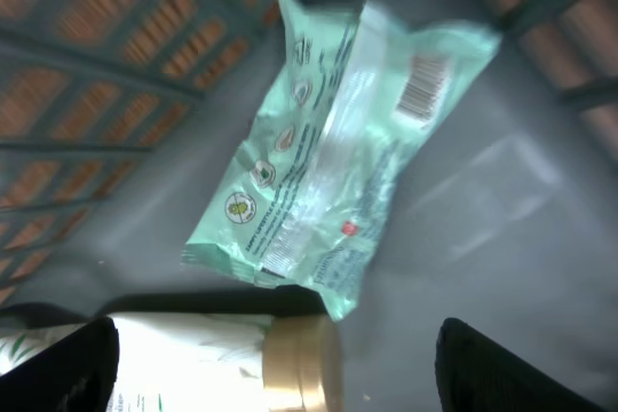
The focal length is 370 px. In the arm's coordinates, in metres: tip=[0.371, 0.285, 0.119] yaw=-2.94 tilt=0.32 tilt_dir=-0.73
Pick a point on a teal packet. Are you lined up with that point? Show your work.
Teal packet: pixel (325, 200)
Where the gripper would land: (299, 259)
Error right in the picture: about 0.009 m
Error up in the picture: about 0.026 m
Picture right, in the arm's axes = (cos(yaw), sin(yaw)) = (cos(-2.94), sin(-2.94)) = (-0.980, -0.200)
Picture up, in the arm's axes = (-sin(yaw), cos(yaw)) = (0.200, -0.980)
Move = error right * picture right + error up * picture up = 0.009 * (-0.980, -0.200) + 0.026 * (0.200, -0.980) = (-0.004, -0.027) m
Goal = tip + move = (0.371, 0.285) + (-0.004, -0.027) = (0.367, 0.258) m
Length of the move = sqrt((-0.004)^2 + (-0.027)^2) = 0.027 m
Lined up (within 0.02 m)? 0.027 >= 0.02, so no
